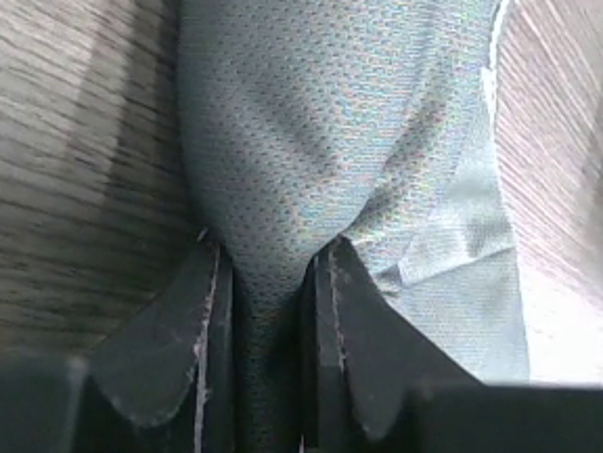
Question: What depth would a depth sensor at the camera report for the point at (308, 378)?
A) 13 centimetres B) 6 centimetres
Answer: A

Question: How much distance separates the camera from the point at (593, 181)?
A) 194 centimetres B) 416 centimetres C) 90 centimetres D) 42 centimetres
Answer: D

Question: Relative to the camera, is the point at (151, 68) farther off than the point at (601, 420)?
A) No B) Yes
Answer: B

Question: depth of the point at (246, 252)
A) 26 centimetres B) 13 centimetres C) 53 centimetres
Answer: B

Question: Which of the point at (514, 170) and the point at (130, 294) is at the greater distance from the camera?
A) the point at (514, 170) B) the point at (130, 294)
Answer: A

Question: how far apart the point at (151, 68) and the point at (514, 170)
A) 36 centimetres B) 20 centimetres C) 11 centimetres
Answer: B

